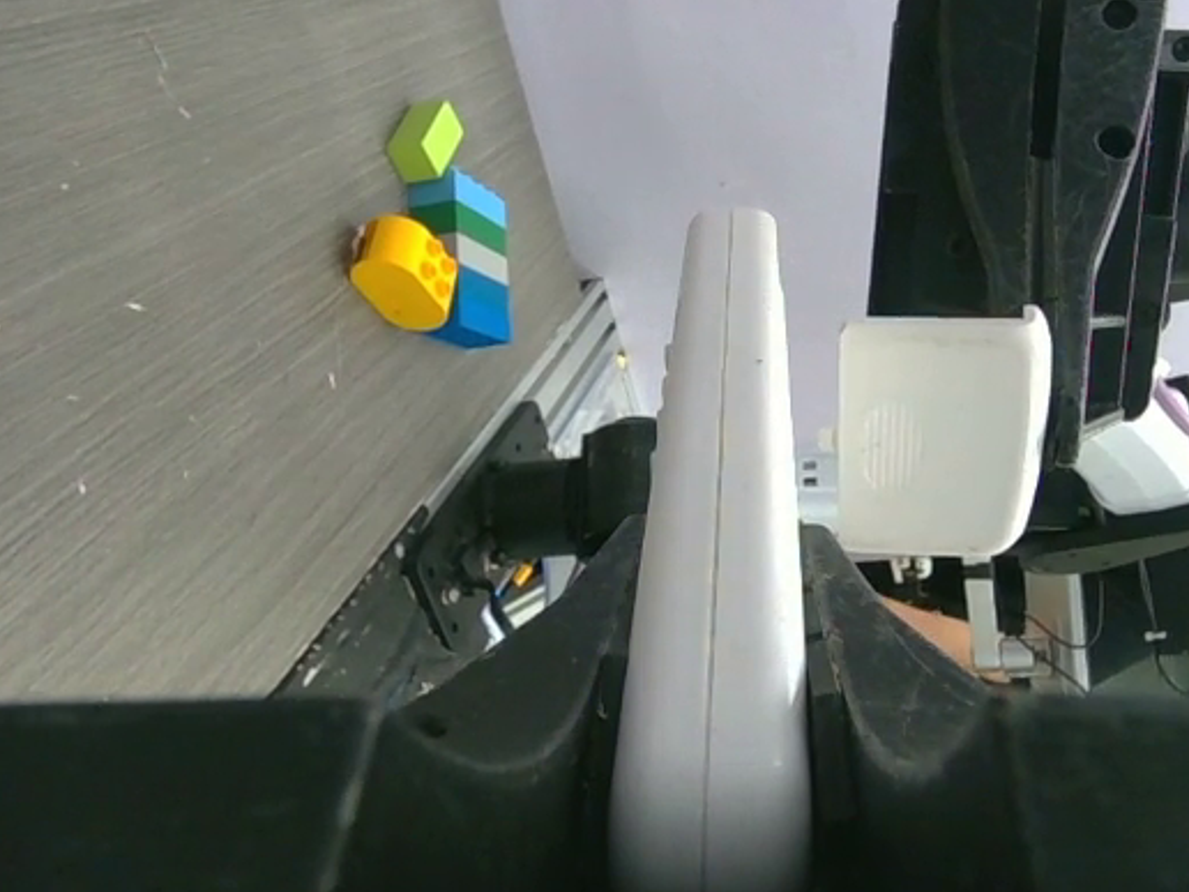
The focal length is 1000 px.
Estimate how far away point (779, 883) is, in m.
0.072
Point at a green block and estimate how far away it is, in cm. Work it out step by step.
Pixel: (445, 217)
Opposite edges: (411, 208), (506, 237)
Size in the image = sqrt((506 - 411)^2 + (237 - 208)^2) = 99 px
Physical size: about 6.3 cm
Distance = focal length * physical size / size in the image = 1000 * 6.3 / 99 = 63.6 cm
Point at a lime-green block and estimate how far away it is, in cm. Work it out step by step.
Pixel: (427, 137)
Opposite edges: (403, 178), (449, 103)
Size in the image = sqrt((449 - 403)^2 + (178 - 103)^2) = 88 px
Physical size: about 5.5 cm
Distance = focal length * physical size / size in the image = 1000 * 5.5 / 88 = 62.5 cm
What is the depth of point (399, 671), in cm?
53.7
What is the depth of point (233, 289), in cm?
44.9
